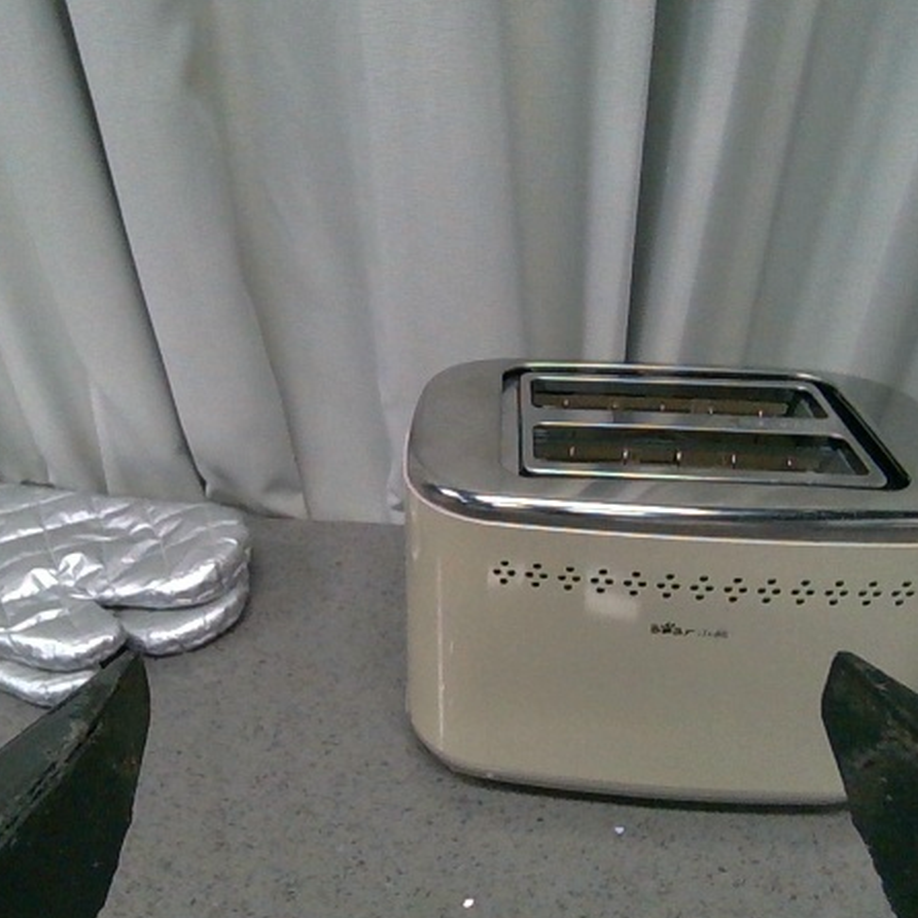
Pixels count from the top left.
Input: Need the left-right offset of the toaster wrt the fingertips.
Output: About 4.2 inches to the right, I think.
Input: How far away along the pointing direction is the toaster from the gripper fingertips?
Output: Still 7.5 inches.
